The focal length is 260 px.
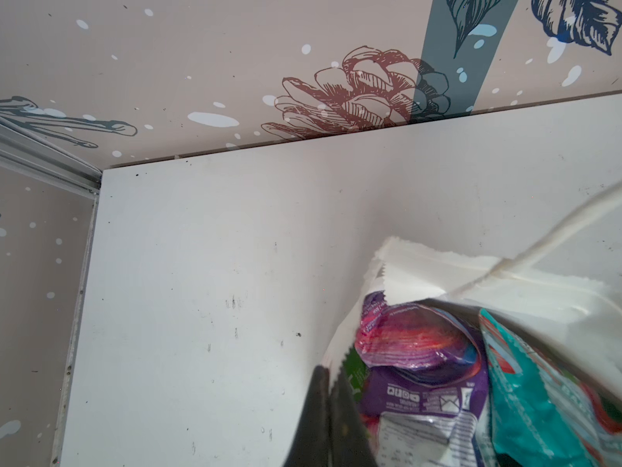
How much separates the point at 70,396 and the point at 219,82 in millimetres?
443

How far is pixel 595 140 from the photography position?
311mm

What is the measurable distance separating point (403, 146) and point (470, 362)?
0.291 meters

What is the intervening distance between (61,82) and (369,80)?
0.357m

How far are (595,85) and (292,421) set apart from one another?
56.6 cm

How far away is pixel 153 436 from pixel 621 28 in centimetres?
70.7

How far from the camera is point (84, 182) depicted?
46.9 centimetres

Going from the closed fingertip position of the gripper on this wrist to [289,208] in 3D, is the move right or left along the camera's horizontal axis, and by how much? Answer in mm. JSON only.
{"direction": "left", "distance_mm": 35}

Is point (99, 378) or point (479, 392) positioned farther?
point (99, 378)

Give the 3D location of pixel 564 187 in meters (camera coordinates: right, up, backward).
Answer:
(0.319, 0.054, -0.308)

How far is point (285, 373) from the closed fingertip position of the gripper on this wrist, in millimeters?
265

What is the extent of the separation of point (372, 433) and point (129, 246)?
1.394ft

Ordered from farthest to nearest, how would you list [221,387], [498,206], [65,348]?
[65,348] → [221,387] → [498,206]

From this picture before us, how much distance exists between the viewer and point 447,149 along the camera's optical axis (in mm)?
348

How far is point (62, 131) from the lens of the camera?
39.1 cm

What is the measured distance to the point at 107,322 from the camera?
0.398 m

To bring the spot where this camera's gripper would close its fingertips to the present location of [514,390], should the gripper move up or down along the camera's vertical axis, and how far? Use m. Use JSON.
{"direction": "down", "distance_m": 0.025}

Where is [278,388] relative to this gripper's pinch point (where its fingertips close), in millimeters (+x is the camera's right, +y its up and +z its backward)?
(-43, -129, -235)

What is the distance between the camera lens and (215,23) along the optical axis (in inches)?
10.09

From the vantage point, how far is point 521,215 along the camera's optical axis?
31.2 cm

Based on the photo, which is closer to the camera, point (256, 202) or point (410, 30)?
point (410, 30)

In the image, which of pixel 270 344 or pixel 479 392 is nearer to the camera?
pixel 479 392

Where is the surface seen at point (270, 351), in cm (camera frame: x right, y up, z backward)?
(-5.0, -14.0, -34.2)

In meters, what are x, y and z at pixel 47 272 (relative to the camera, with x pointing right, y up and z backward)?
(-0.407, -0.056, -0.435)

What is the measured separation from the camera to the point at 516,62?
11.71 inches

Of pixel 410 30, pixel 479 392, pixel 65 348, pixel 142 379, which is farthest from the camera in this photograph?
pixel 65 348

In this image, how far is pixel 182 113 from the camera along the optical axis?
1.199 ft
